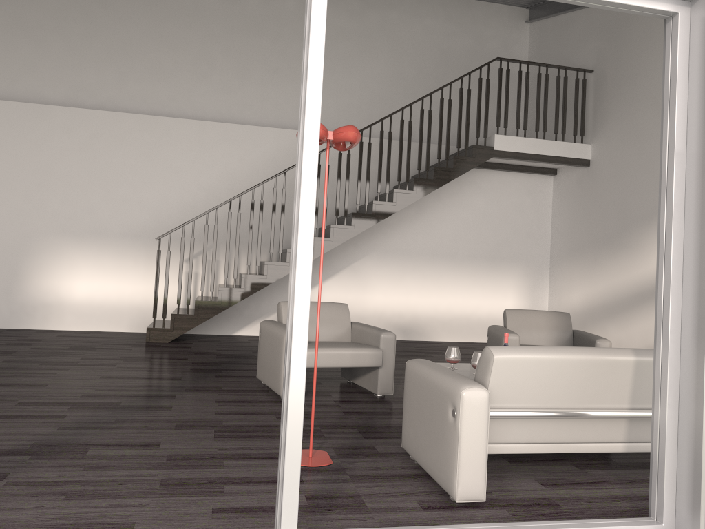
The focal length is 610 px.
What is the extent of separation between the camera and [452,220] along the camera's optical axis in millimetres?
9377

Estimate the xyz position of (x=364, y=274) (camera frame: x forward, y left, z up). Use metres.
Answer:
(9.05, -0.18, -0.50)

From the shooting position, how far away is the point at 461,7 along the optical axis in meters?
10.6

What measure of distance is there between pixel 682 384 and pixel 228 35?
29.1 ft

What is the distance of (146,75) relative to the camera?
9.44 metres

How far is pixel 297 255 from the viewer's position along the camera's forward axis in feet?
6.84

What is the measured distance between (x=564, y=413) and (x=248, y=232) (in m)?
6.43

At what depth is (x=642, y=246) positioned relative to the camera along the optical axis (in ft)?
24.9

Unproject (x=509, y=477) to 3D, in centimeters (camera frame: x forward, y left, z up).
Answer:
(315, -81, -122)

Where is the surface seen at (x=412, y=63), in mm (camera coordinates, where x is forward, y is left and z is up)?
(10382, -1025, 3013)

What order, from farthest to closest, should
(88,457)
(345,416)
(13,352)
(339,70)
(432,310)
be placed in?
(339,70) → (432,310) → (13,352) → (345,416) → (88,457)

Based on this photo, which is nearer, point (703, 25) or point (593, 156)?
point (703, 25)

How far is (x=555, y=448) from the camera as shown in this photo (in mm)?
2931

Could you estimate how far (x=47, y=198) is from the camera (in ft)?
26.8

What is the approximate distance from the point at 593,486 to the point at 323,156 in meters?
6.60

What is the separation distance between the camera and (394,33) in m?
10.3

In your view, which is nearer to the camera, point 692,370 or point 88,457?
point 692,370

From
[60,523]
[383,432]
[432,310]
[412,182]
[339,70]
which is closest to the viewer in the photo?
[60,523]

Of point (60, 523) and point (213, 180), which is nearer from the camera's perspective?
point (60, 523)

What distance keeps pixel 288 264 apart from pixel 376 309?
6.11 ft

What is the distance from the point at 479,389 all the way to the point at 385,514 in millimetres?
670

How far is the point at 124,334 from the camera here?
8.05m

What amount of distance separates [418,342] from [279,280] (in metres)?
2.22
